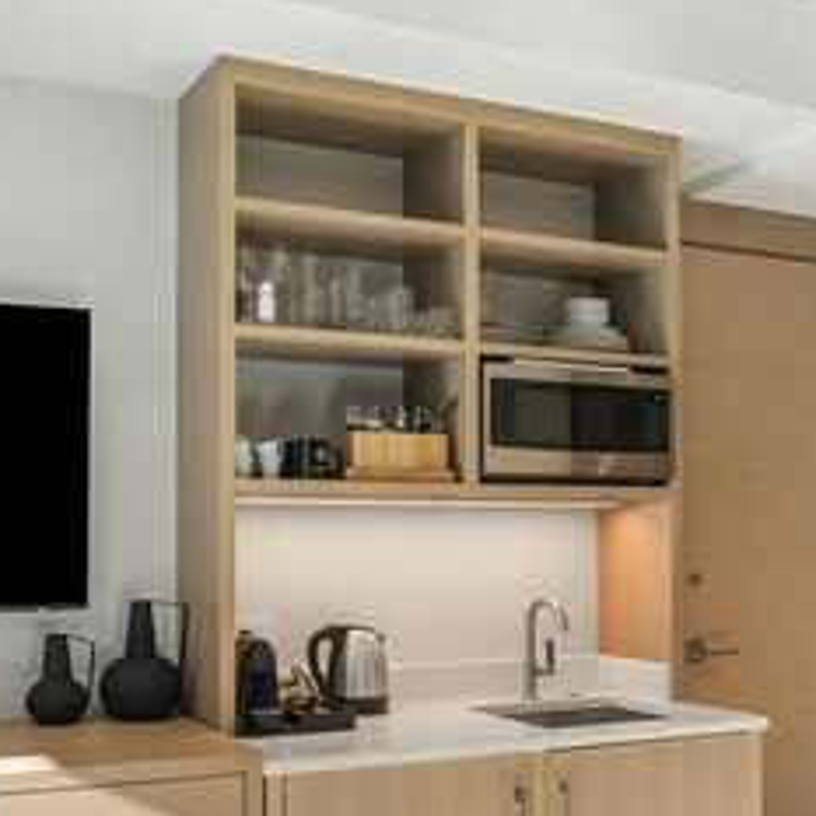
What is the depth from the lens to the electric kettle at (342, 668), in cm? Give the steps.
Edge pixels: (357, 623), (357, 715)
Actual span across the line of sight ≈ 22.1 cm
Apparent span = 715 - 623 = 92 px
Focal length ≈ 1220 px
Depth = focal length × actual span / apparent span = 1220 × 22.1 / 92 = 293.1 cm
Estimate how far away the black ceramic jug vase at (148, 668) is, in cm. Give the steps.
Edge pixels: (141, 597), (141, 722)
Actual span across the line of sight ≈ 27.6 cm
Apparent span = 722 - 597 = 125 px
Depth = focal length × actual span / apparent span = 1220 × 27.6 / 125 = 269.4 cm
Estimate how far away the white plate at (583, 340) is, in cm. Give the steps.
Edge pixels: (548, 334), (630, 341)
Actual span across the line of sight ≈ 21.2 cm
Apparent span = √((630 - 548)² + (341 - 334)²) = 82 px
Depth = focal length × actual span / apparent span = 1220 × 21.2 / 82 = 315.4 cm
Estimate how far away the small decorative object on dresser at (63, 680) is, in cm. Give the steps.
Edge pixels: (59, 631), (59, 727)
Actual span across the line of sight ≈ 20.6 cm
Apparent span = 727 - 631 = 96 px
Depth = focal length × actual span / apparent span = 1220 × 20.6 / 96 = 261.8 cm
